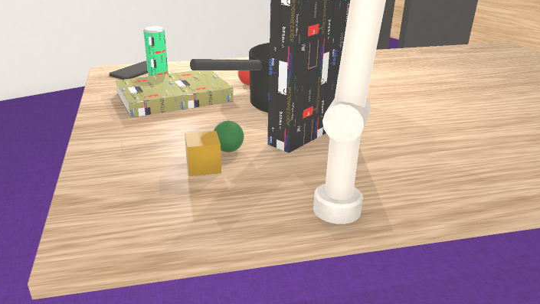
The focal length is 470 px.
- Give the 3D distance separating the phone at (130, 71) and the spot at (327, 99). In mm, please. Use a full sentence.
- The direct distance between the phone at (130, 71) and the spot at (327, 99) works out to 618 millimeters.
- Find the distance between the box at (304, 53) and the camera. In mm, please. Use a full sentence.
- The distance between the lens and the box at (304, 53) is 809 millimeters.
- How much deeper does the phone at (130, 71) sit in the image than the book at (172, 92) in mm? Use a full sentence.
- Behind the book at (172, 92), at a greater camera distance, sits the phone at (130, 71), by 213 millimeters.
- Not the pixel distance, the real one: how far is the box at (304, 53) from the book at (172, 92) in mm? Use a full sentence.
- The distance of the box at (304, 53) from the book at (172, 92) is about 375 millimeters.
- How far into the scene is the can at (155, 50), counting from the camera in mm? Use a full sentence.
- The estimated depth of the can at (155, 50) from the camera is 1176 millimeters.
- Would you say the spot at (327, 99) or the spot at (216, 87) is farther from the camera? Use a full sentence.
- Comparing the spot at (327, 99) with the spot at (216, 87), the object at greater depth is the spot at (216, 87).
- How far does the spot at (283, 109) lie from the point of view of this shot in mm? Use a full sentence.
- Measured from the camera, the spot at (283, 109) is 844 millimeters away.
